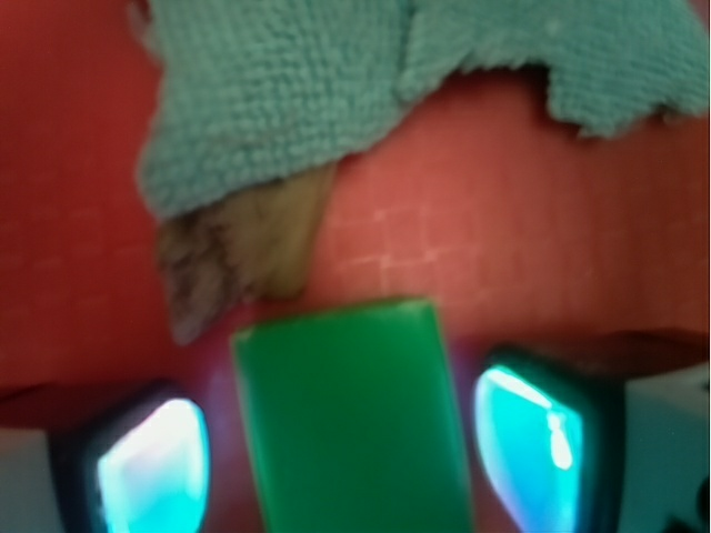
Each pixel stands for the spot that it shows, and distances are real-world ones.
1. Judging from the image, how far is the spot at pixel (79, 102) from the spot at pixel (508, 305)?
10.2 cm
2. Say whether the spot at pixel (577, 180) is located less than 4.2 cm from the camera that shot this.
no
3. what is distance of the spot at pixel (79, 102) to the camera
7.5 cm
